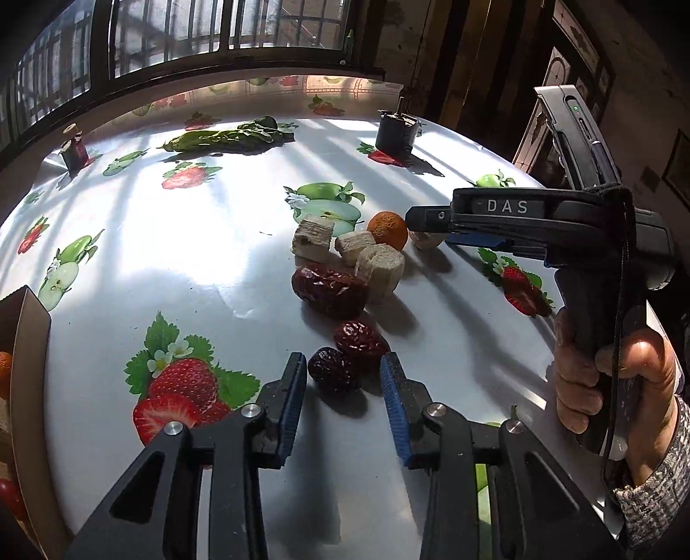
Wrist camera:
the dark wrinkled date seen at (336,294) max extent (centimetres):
4
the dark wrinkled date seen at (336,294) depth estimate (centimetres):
14
